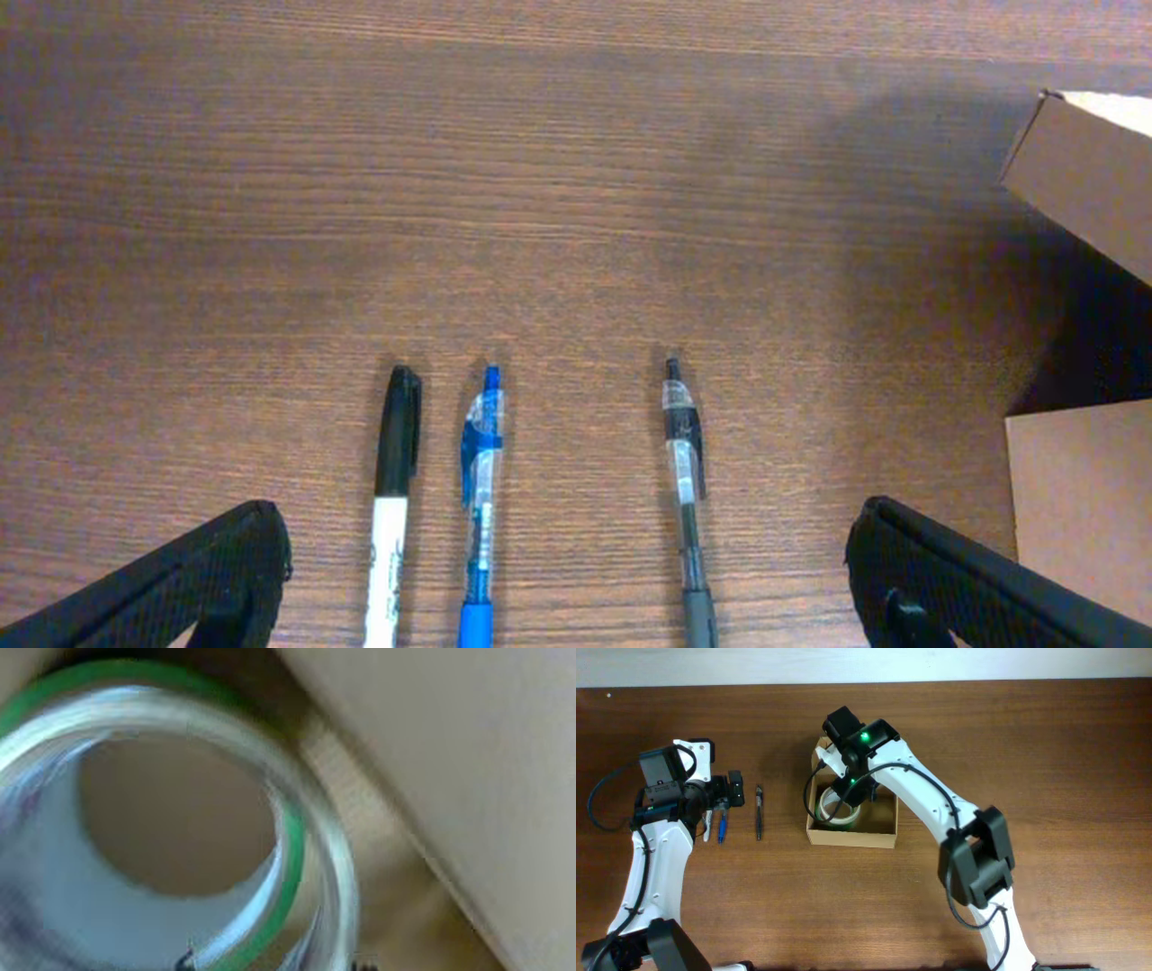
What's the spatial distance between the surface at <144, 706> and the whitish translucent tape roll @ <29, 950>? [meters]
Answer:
0.072m
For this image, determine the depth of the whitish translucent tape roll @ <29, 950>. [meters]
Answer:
0.121m
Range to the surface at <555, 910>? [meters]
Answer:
0.089m
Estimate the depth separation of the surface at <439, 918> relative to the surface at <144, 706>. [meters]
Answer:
0.085m
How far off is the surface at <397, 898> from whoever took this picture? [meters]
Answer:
0.181m
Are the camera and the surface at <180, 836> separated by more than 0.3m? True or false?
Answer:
false
